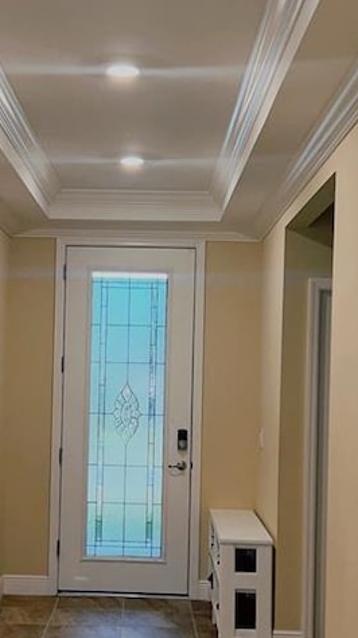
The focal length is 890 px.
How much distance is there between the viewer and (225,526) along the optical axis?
4.94 m

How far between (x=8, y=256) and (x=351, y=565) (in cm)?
350

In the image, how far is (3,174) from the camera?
13.7ft

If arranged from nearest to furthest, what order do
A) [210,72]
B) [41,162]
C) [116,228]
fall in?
1. [210,72]
2. [41,162]
3. [116,228]

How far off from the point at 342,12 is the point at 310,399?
269 cm

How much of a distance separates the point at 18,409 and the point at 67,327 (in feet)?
2.08

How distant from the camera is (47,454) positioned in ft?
18.8

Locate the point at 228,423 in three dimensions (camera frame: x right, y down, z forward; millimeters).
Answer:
(311, 677, 5718)

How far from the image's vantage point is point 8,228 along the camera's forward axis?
5.51m

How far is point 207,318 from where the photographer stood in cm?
574

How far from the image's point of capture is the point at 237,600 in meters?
4.67

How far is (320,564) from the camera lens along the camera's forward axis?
15.5 ft

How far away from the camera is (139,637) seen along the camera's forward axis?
4821mm

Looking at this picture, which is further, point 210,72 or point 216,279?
point 216,279

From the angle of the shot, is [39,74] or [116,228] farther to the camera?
[116,228]

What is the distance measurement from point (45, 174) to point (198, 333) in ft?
5.06

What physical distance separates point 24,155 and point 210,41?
4.94 ft

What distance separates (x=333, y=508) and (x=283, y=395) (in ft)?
4.97

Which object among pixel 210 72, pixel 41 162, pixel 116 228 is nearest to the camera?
pixel 210 72

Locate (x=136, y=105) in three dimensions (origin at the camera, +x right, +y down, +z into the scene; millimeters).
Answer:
(-178, -868, 3680)

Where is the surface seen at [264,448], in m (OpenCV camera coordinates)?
(0.51, 0.78, 5.33)

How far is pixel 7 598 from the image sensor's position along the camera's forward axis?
5.56 m
